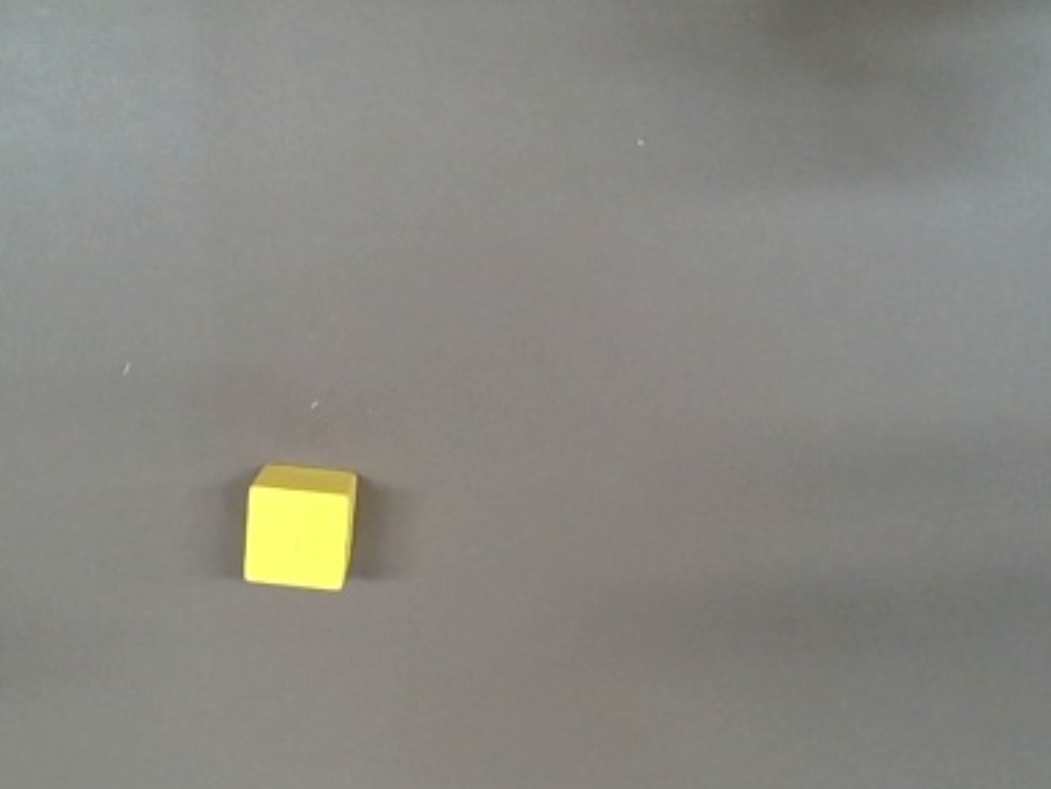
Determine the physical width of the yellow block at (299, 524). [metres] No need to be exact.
It's about 0.06 m across.

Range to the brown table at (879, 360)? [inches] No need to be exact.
Roughly 22 in.

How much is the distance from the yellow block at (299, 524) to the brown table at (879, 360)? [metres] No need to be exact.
About 0.31 m, straight-line.

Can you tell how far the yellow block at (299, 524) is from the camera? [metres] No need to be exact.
Around 0.52 m.

